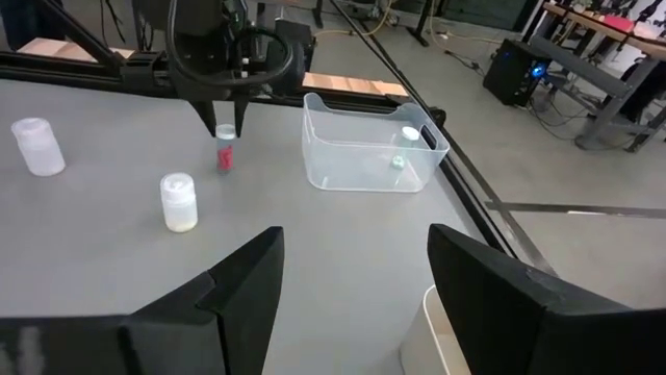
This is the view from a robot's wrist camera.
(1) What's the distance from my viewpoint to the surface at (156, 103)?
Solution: 54.5 cm
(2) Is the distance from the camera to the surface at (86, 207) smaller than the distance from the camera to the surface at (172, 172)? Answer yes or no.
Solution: yes
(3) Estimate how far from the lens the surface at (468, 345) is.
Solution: 8.2 cm
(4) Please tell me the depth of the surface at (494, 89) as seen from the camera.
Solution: 328.9 cm
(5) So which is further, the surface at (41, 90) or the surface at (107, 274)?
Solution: the surface at (41, 90)
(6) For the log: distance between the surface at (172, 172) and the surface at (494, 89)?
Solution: 350.6 cm
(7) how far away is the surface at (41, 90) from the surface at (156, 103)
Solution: 16.6 cm
